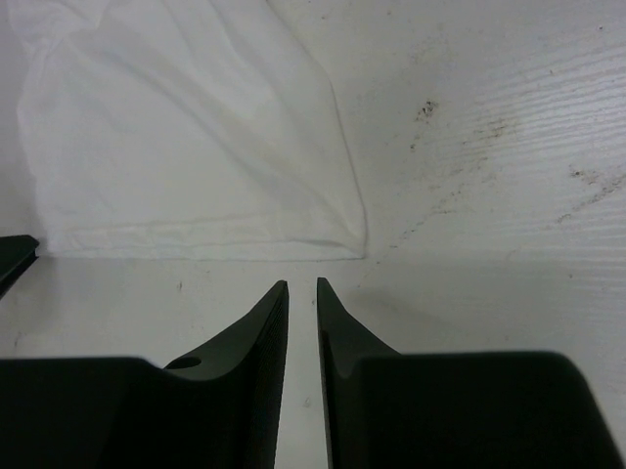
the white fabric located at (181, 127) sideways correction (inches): left: 3.3
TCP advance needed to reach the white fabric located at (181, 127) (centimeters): 14.4
